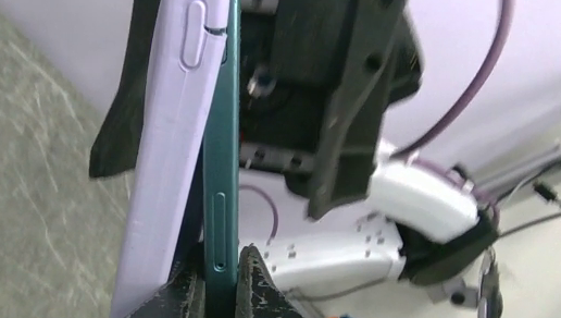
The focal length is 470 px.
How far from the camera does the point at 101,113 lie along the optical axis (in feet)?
2.375

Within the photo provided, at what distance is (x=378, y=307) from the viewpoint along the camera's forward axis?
3.769 ft

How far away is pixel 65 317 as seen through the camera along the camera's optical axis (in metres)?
0.479

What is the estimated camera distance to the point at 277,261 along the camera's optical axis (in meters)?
0.519

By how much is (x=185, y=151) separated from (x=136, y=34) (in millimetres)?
147

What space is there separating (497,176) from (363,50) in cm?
64.7

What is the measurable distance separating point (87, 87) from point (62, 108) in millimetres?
86

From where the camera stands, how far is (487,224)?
0.484 meters

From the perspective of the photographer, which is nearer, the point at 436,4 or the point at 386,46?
the point at 386,46

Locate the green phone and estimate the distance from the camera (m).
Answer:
(221, 141), 0.102 m

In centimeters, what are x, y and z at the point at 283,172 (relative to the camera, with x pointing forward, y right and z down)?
(25.6, 0.1, 0.8)

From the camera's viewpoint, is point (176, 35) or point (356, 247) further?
point (356, 247)

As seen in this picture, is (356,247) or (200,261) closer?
(200,261)

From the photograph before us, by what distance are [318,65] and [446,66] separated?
1.865ft

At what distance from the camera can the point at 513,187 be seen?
0.763m

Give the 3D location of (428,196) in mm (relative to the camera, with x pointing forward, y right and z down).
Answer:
(451, 139, 36)

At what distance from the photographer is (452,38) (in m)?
0.727

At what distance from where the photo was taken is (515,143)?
82.7cm
